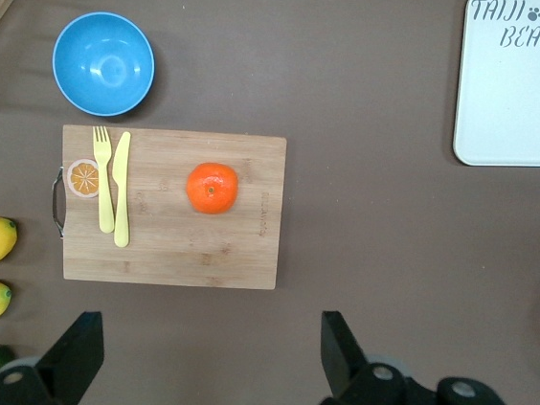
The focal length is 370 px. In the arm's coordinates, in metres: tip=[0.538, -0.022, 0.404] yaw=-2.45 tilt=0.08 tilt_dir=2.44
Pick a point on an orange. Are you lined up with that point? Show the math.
Orange: pixel (213, 180)
Going straight down, the gripper lands at: (225, 182)
Gap right in the picture ~ -0.017 m
Gap up in the picture ~ 0.003 m
Picture right, in the arm's axes = (cos(yaw), sin(yaw)) = (cos(-2.45), sin(-2.45)) = (-0.770, -0.638)
Picture up, in the arm's axes = (-sin(yaw), cos(yaw)) = (0.638, -0.770)
Move = gap right * picture right + gap up * picture up = -0.017 * (-0.770, -0.638) + 0.003 * (0.638, -0.770) = (0.015, 0.009) m
New position = tip + move = (0.538, -0.022) + (0.015, 0.009) = (0.553, -0.013) m
Length of the move = sqrt(0.015**2 + 0.009**2) = 0.017 m
Lined up (within 0.02 m)? 0.017 < 0.02, so yes
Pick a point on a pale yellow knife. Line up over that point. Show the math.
Pale yellow knife: pixel (122, 155)
Going straight down, the gripper lands at: (225, 182)
Gap right in the picture ~ -0.152 m
Gap up in the picture ~ 0.035 m
Picture right, in the arm's axes = (cos(yaw), sin(yaw)) = (cos(-2.45), sin(-2.45)) = (-0.770, -0.638)
Picture up, in the arm's axes = (-sin(yaw), cos(yaw)) = (0.638, -0.770)
Move = gap right * picture right + gap up * picture up = -0.152 * (-0.770, -0.638) + 0.035 * (0.638, -0.770) = (0.139, 0.070) m
New position = tip + move = (0.538, -0.022) + (0.139, 0.070) = (0.677, 0.048) m
Length of the move = sqrt(0.139**2 + 0.070**2) = 0.156 m
Lined up before the move (within 0.02 m)? 0.156 >= 0.02, so no
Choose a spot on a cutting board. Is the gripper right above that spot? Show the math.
Cutting board: pixel (181, 246)
Going straight down, the gripper lands at: (225, 182)
Gap right in the picture ~ -0.071 m
Gap up in the picture ~ -0.106 m
Picture right, in the arm's axes = (cos(yaw), sin(yaw)) = (cos(-2.45), sin(-2.45)) = (-0.770, -0.638)
Picture up, in the arm's axes = (-sin(yaw), cos(yaw)) = (0.638, -0.770)
Move = gap right * picture right + gap up * picture up = -0.071 * (-0.770, -0.638) + (-0.106) * (0.638, -0.770) = (-0.013, 0.127) m
New position = tip + move = (0.538, -0.022) + (-0.013, 0.127) = (0.525, 0.105) m
Length of the move = sqrt((-0.013)**2 + 0.127**2) = 0.128 m
Lined up (within 0.02 m)? 0.128 >= 0.02, so no
